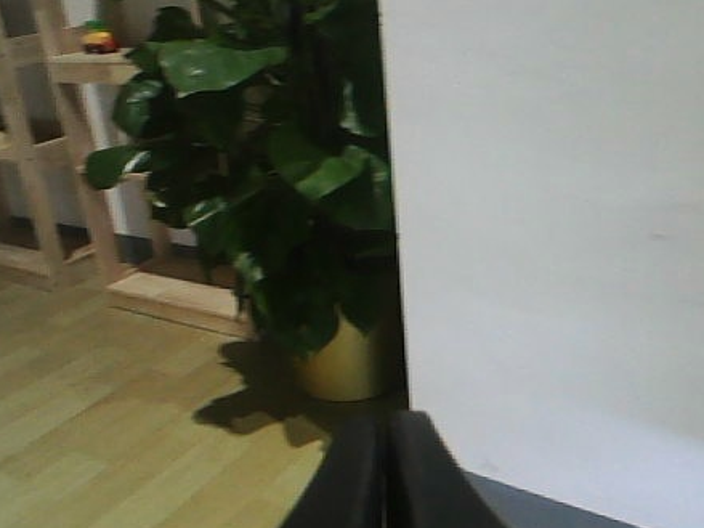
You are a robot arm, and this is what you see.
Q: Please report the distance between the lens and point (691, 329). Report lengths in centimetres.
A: Maybe 113.4 cm.
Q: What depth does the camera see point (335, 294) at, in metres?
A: I'd say 1.715 m.
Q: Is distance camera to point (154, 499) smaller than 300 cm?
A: Yes.
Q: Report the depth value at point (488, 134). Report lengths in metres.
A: Somewhere near 1.209 m.
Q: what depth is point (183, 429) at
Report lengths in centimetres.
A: Approximately 192.2 cm.
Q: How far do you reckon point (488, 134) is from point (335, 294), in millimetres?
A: Close to 620 mm.
